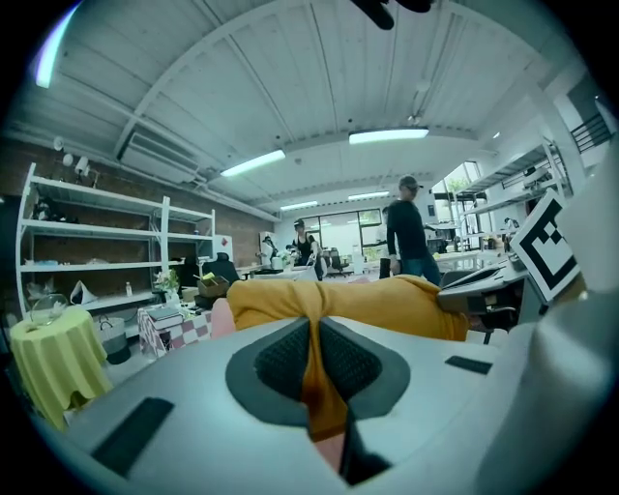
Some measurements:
Range to the spot at pixel column 404, row 239?
A) 1.36 m
B) 1.95 m
A) 1.36 m
Based on this photo, what's the distance between the spot at pixel column 360, row 161 and the spot at pixel column 203, row 293?
A) 3.52 m
B) 2.07 m
A) 3.52 m
What is the true 3D distance from the spot at pixel column 312, row 277 to the spot at pixel column 335, row 232?
A) 3.15 m
B) 1.50 m
C) 2.17 m
A) 3.15 m
what is distance of the spot at pixel column 360, row 161 to the camera
A) 2.92 m
B) 1.01 m
C) 1.72 m
D) 0.60 m
A) 2.92 m
